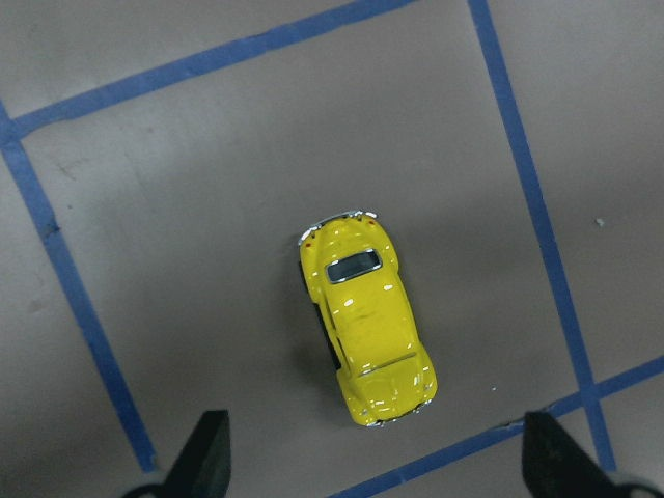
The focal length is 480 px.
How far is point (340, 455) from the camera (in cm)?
25.9
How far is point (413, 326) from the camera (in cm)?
22.6
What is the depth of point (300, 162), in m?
0.24
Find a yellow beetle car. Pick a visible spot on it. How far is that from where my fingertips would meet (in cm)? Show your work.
Where the fingertips would meet: at (371, 423), depth ≈ 16.0 cm
Yellow beetle car: at (386, 376), depth ≈ 22.3 cm
Forward = object depth − fingertip depth = 22.3 − 16.0 = 6.3 cm
Right of the fingertips ≈ 1.1 cm
Down from the fingertips ≈ 0.1 cm
Straight-line distance = √(forward² + right² + down²) = √(6.3² + 1.1² + 0.1²) = 6.4 cm
